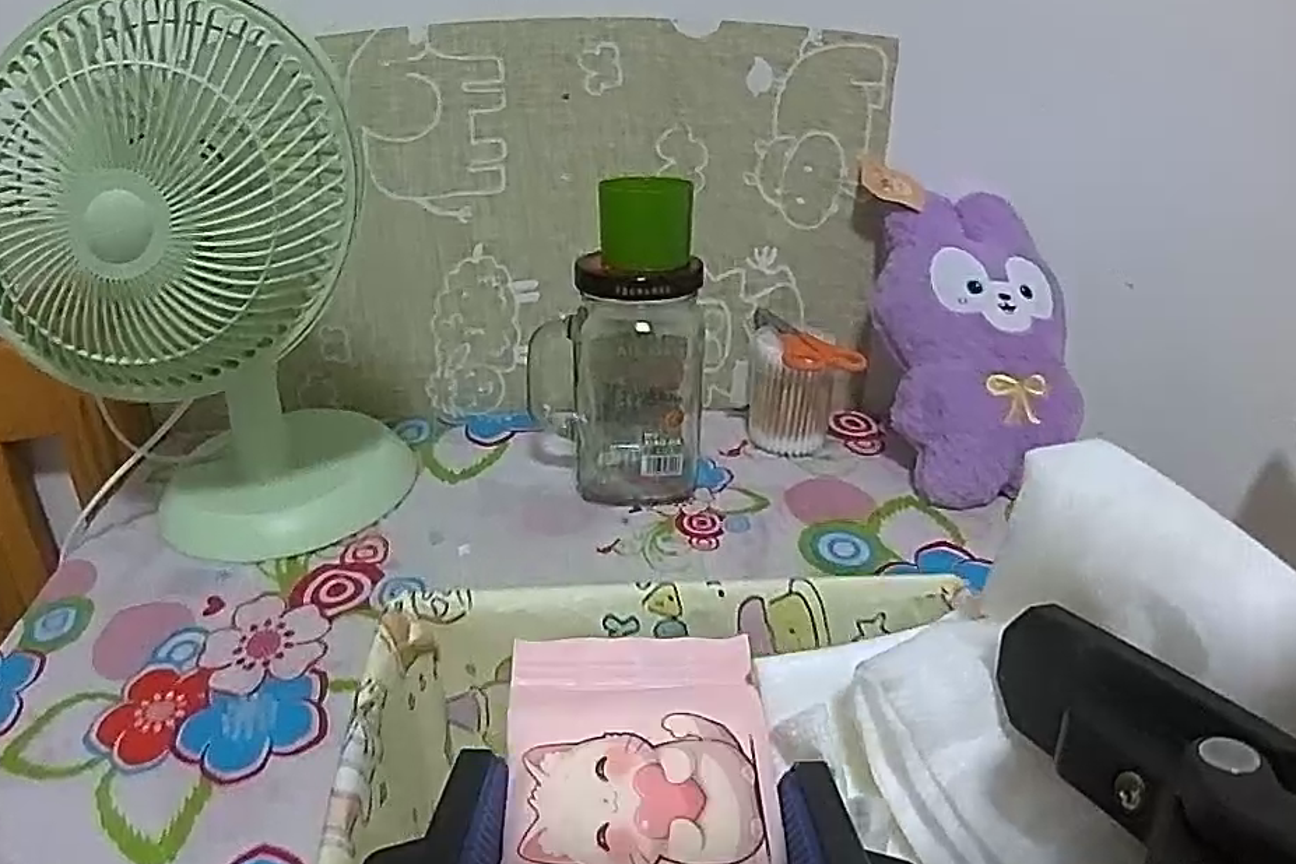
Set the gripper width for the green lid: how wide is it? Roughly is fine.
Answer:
Best guess: 0.05 meters.
